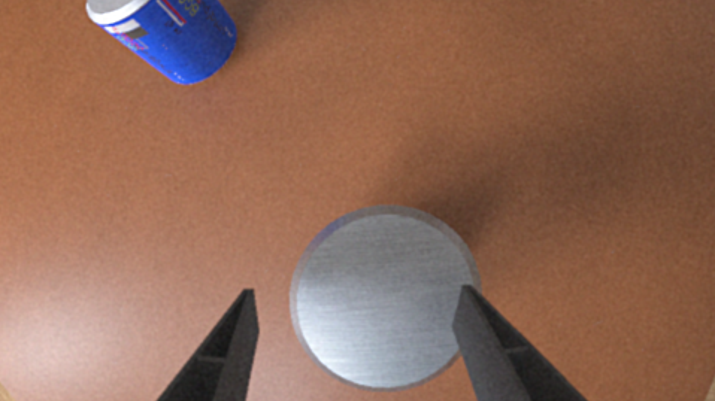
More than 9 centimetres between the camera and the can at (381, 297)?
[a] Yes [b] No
a
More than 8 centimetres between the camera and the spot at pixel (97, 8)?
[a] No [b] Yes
b
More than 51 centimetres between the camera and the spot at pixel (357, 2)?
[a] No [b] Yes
a
